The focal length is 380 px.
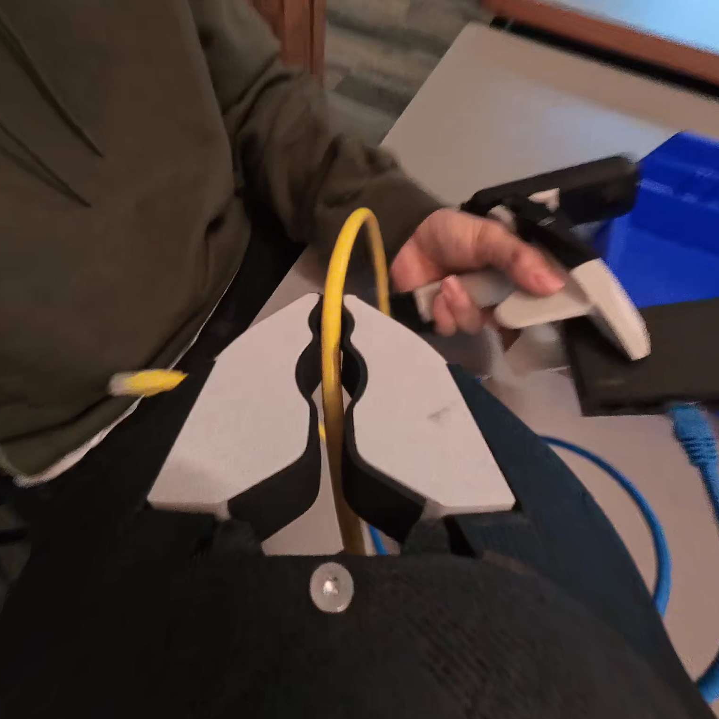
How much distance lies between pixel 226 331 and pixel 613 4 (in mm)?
715

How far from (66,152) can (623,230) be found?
1.534 ft

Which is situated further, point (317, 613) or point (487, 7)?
point (487, 7)

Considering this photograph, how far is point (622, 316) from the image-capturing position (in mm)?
203

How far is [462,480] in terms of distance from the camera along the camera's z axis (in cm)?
7.2

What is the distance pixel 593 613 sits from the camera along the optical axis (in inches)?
2.25

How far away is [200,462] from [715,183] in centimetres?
50.6

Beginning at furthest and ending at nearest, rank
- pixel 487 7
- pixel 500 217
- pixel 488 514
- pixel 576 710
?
1. pixel 487 7
2. pixel 500 217
3. pixel 488 514
4. pixel 576 710

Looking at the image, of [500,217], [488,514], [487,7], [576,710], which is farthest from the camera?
[487,7]

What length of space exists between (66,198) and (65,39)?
0.316ft

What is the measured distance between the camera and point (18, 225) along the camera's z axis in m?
0.215

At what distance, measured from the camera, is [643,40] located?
0.515 meters

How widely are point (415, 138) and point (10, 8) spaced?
1.282ft

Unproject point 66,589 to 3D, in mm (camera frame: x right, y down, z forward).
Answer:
(-41, 32, 54)

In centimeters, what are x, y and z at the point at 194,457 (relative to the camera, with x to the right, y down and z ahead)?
(-3.1, 1.8, 7.1)

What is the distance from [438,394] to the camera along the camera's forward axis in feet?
0.291

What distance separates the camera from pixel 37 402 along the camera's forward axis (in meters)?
0.273

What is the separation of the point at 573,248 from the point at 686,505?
25.0cm

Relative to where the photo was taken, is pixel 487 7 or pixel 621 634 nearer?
pixel 621 634

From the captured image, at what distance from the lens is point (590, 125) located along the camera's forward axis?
0.492 m

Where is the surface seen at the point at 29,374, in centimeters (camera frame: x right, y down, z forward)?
(-23.1, 1.0, 24.9)

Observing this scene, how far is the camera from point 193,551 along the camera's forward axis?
2.34 inches

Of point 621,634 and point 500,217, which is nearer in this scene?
point 621,634
